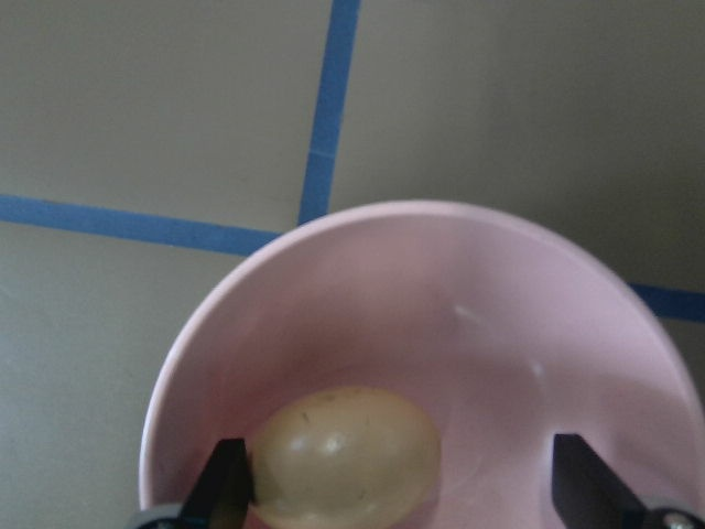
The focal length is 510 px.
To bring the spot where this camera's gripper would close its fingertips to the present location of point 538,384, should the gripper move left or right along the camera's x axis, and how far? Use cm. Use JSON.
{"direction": "right", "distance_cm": 4.9}

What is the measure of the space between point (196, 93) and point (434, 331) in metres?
0.12

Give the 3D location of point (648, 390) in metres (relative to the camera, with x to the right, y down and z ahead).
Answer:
(0.084, 0.037, 0.147)

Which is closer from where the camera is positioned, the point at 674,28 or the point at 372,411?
the point at 372,411

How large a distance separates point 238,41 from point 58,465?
167 mm

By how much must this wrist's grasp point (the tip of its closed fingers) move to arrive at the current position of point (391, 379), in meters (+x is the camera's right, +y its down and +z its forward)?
(0.000, -0.018, 0.017)

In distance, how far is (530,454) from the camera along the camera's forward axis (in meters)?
0.17

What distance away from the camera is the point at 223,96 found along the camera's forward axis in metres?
0.18

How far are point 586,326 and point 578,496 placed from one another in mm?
48

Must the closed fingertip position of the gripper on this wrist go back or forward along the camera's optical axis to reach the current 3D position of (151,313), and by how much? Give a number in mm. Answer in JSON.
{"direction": "forward", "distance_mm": 22}

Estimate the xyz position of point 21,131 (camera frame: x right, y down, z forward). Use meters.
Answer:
(-0.123, -0.048, 0.185)

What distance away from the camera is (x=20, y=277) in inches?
7.31

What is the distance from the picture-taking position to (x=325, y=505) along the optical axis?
0.474 feet

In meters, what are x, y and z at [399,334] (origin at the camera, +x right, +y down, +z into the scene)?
(0.014, 0.024, 0.175)

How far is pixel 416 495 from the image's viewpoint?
0.15 metres

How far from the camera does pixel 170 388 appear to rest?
13.9 cm

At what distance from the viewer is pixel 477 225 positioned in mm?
138

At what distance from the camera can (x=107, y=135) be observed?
18.4cm

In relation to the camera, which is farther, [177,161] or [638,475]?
[177,161]

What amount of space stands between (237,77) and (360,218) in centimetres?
8.3

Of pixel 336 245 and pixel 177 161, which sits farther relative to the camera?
pixel 177 161

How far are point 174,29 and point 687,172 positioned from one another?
18.7cm

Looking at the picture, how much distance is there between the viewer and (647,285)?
0.18 metres

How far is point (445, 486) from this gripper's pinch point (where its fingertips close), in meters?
0.03

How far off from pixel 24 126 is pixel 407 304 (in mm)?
153
